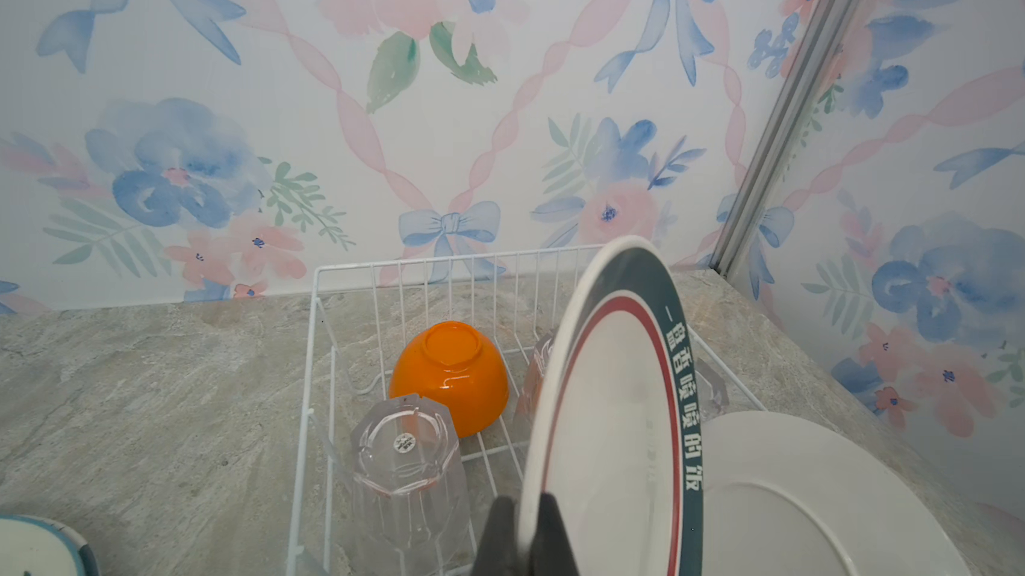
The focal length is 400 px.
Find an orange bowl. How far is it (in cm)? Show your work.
Location: (451, 368)
Edge pixels: (405, 347), (505, 405)
Size in pixels = √((505 − 405)² + (405 − 347)²) = 116 px
Real size ≈ 10.6 cm
Depth = focal length × real size / size in pixels = 400 × 10.6 / 116 = 36.6 cm
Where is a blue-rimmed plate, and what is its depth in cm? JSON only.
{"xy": [616, 443], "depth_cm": 17.4}
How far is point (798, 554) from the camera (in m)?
0.227
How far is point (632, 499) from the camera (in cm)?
17.8
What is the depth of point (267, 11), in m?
0.397
